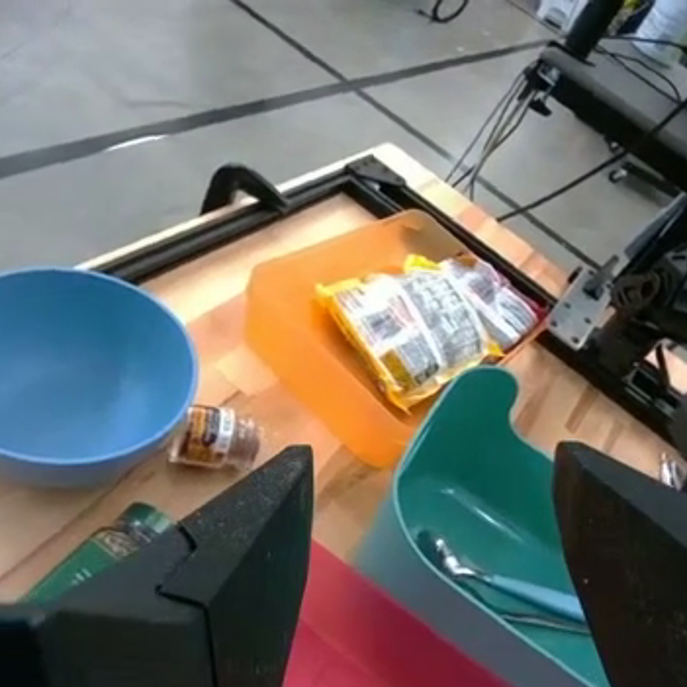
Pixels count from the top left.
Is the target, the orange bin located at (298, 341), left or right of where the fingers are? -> left
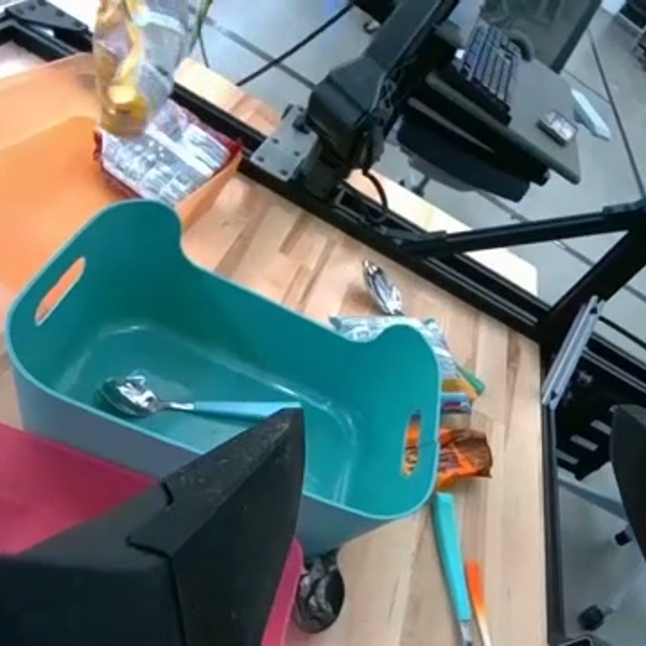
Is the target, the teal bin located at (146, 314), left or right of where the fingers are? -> left
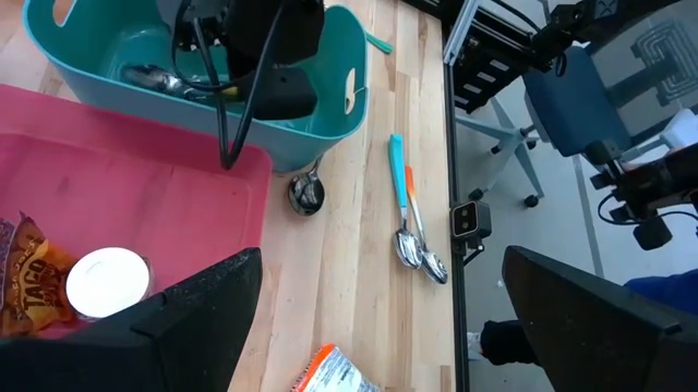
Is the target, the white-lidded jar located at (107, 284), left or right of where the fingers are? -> left
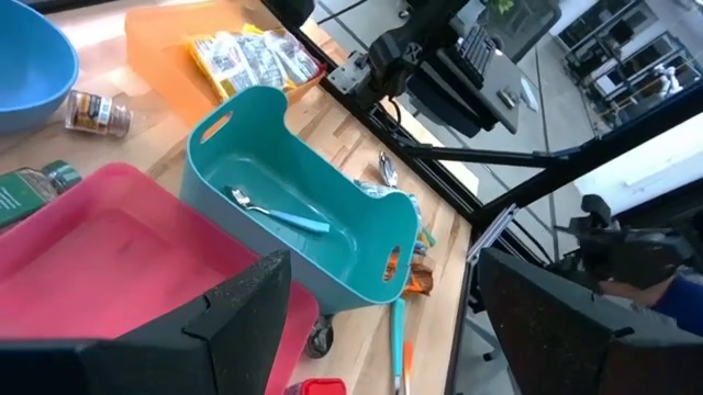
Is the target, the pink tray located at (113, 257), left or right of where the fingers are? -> left
